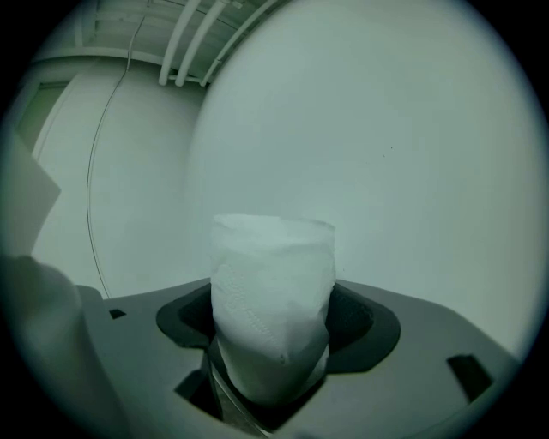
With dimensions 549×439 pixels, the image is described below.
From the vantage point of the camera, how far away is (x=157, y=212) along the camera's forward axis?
0.802 meters

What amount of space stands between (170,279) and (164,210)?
21.52 inches

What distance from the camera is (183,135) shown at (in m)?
0.937

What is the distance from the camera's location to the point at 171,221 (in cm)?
86.9

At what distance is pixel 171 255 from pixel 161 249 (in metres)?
0.091

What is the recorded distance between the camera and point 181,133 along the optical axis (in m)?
0.923

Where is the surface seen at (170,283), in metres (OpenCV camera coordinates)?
(-0.835, 0.521, 0.800)

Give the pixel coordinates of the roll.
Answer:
[273, 300]

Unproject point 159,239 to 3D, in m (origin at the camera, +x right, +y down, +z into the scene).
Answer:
(-0.887, 0.167, 0.799)

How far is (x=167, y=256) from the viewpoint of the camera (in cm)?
82.0

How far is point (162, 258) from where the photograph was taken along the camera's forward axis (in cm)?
79.6

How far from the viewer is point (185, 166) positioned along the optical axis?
0.940m

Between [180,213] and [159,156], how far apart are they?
53.0 centimetres

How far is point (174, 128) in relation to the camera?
87.3cm
